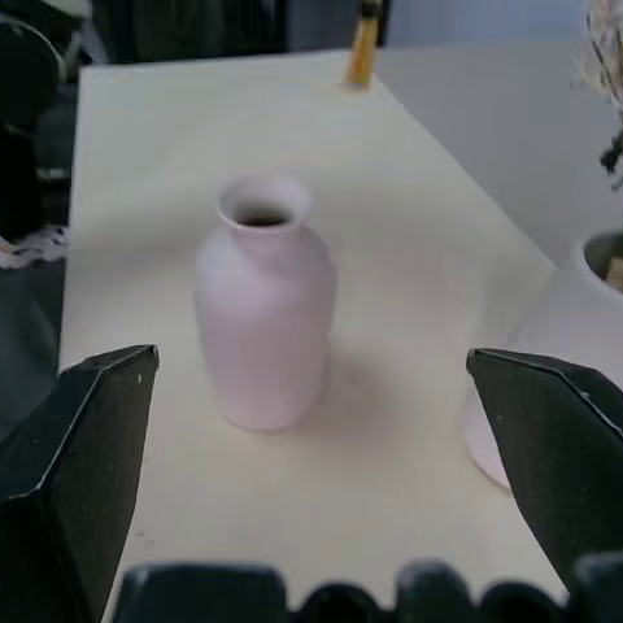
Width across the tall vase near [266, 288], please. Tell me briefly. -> Around 0.070 metres, I'd say.
